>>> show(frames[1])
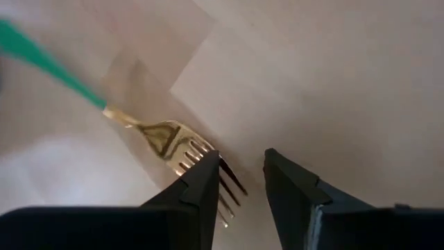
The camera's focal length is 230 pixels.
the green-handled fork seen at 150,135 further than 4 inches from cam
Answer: Yes.
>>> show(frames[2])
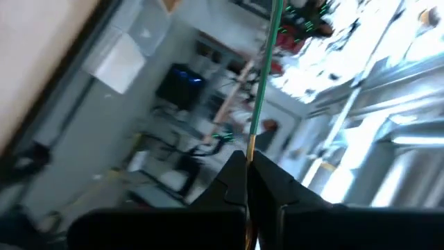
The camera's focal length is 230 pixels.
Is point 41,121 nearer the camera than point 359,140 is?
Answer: Yes.
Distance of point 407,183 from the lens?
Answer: 96.7 inches.
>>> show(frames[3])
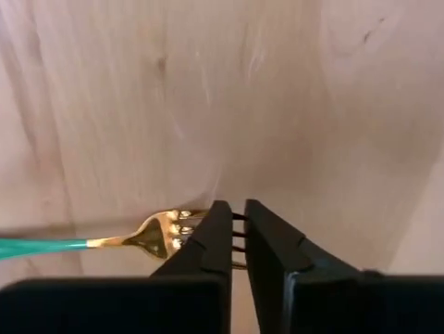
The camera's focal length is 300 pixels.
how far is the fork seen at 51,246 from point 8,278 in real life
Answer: 2.0 inches.
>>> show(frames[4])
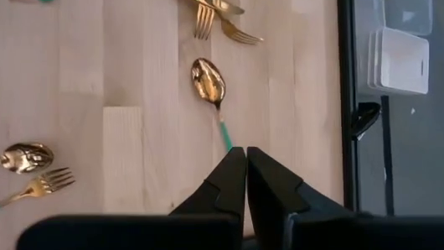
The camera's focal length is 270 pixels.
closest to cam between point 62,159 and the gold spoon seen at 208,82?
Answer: Point 62,159.
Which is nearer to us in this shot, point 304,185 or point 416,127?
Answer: Point 304,185.
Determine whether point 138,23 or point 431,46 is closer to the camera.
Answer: Point 138,23.
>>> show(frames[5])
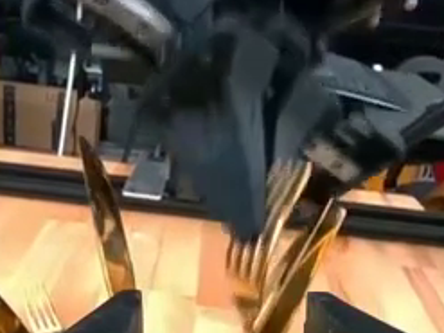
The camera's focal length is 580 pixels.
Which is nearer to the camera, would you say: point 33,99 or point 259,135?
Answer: Point 259,135.
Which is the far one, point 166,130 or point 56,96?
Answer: Point 56,96.
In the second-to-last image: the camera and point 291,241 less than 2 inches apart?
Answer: No.
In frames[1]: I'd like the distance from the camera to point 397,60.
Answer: 3.5 inches.
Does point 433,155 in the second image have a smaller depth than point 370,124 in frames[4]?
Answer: No.
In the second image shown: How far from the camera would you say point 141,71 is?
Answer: 90.4 inches.
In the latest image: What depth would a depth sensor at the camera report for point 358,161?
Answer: 11.4 inches.
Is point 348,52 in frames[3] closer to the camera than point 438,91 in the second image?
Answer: Yes.
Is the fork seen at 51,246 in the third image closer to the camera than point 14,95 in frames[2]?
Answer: Yes.
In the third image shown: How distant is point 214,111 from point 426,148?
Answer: 2.7 inches.
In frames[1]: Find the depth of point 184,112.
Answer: 5.0 inches.
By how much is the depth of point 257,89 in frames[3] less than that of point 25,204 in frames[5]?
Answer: 24.7 inches.
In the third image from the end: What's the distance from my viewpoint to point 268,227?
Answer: 3.2 inches.
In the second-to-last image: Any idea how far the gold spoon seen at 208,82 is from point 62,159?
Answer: 7.9 inches.
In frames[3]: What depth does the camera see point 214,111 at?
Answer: 4.0 inches.
